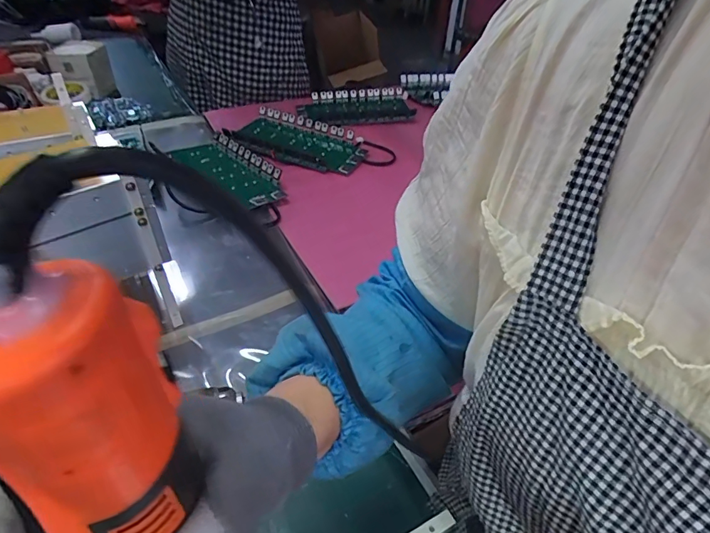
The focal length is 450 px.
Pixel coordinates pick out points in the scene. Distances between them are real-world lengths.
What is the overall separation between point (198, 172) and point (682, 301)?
0.825m

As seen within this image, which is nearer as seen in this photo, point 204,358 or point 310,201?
point 204,358

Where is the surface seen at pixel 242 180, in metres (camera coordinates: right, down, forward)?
(-0.213, -0.162, 0.853)

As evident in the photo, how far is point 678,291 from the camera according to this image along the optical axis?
0.545ft

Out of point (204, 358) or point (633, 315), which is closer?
point (633, 315)

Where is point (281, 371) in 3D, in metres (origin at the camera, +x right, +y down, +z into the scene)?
(-0.048, 0.069, 0.298)

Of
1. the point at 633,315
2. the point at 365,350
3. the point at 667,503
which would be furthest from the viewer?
the point at 365,350

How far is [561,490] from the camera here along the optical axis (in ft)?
0.661

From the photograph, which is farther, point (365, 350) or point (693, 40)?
point (365, 350)

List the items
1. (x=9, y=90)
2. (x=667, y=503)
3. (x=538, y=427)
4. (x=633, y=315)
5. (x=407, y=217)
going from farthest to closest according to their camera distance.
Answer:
1. (x=9, y=90)
2. (x=407, y=217)
3. (x=538, y=427)
4. (x=633, y=315)
5. (x=667, y=503)

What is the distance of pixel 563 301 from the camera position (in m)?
0.197

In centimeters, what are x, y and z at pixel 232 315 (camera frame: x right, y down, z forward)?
(-16.5, 6.6, 60.6)

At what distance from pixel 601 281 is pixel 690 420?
59 millimetres

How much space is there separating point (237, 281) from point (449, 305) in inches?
16.49

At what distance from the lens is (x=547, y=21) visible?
21.6cm

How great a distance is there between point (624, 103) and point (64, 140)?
22.63 inches

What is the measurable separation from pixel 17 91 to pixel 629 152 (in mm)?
1338

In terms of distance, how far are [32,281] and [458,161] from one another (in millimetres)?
229

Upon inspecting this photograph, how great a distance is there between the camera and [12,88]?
1075mm

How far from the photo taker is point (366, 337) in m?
0.306

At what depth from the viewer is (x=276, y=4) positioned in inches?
46.76

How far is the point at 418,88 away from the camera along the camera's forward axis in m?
1.350

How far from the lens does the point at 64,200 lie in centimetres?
42.9
